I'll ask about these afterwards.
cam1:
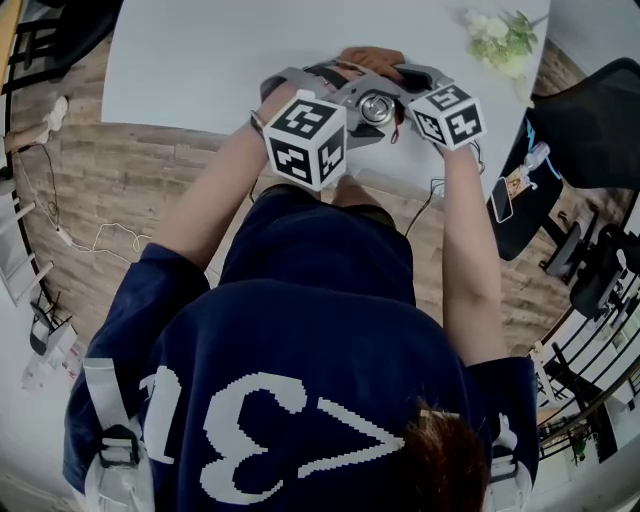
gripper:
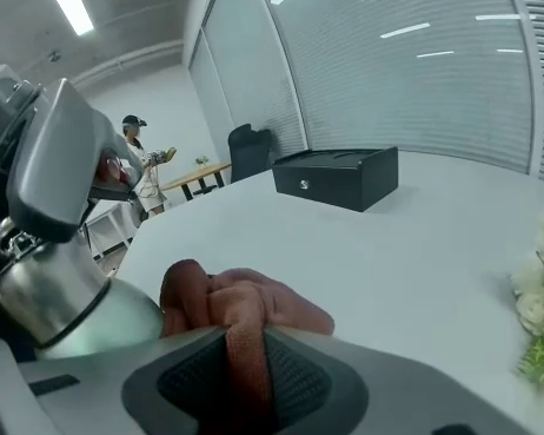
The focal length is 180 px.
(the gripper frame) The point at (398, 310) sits 5 inches from the camera.
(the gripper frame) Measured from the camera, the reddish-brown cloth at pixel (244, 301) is 4 inches away.
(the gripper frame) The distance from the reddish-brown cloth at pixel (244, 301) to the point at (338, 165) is 10 inches.
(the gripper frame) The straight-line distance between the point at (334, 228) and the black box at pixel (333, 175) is 4 inches.
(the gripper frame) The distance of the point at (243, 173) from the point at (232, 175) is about 6 inches.
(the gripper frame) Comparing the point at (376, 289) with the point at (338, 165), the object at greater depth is the point at (338, 165).
